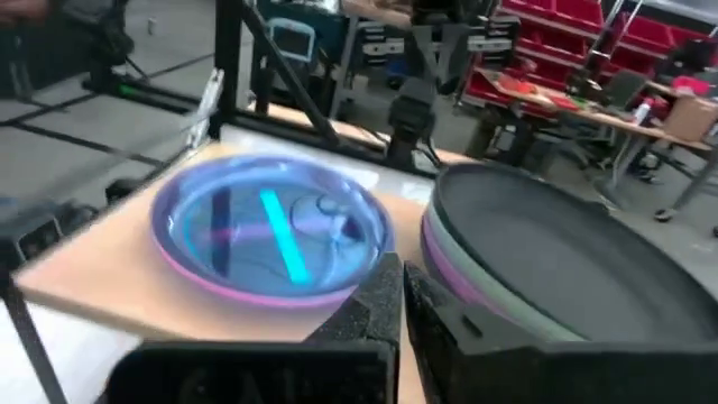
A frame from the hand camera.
[request] Which of the point at <366, 376> or the point at <95, 259> is the shorter distance from the camera?
[reply] point at <366, 376>
[request] the camera and the point at <681, 127> more than 500 centimetres apart?
[reply] No.
[request] Distance between the point at <366, 376> and the point at <232, 254> please
Answer in cm. No need to be exact. Number only.
[reply] 19
[request] Looking at this photo, what's the depth of the point at <542, 223>? Answer in cm. No need to be exact. Number only.
[reply] 28
[request] Which of the point at <6, 246> and the point at <460, 30> is at the front, depth-wise?
[reply] point at <6, 246>
